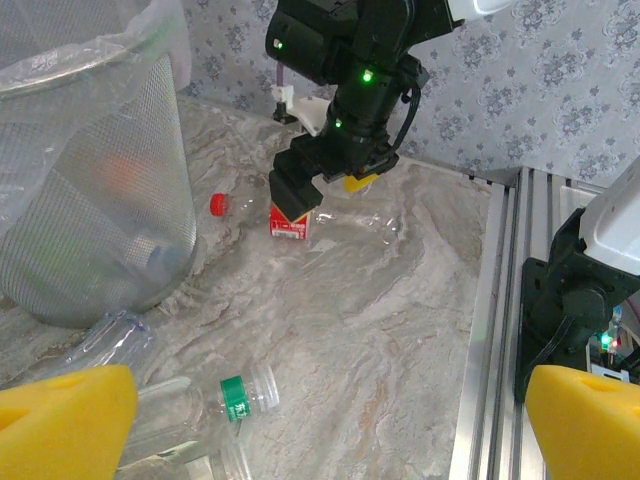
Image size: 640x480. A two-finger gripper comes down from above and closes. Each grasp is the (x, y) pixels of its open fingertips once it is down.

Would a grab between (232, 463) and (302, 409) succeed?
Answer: No

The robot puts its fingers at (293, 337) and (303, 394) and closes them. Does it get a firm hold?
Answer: No

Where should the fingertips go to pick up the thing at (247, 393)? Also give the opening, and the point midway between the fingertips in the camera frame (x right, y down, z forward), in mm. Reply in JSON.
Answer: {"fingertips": [[243, 371], [257, 429]], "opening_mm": 56, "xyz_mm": [-70, 147, 363]}

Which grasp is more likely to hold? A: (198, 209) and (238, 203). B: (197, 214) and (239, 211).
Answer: A

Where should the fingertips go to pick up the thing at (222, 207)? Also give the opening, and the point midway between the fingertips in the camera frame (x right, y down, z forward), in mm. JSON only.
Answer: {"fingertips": [[198, 208], [239, 206]], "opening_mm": 56, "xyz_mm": [-147, -46, 543]}

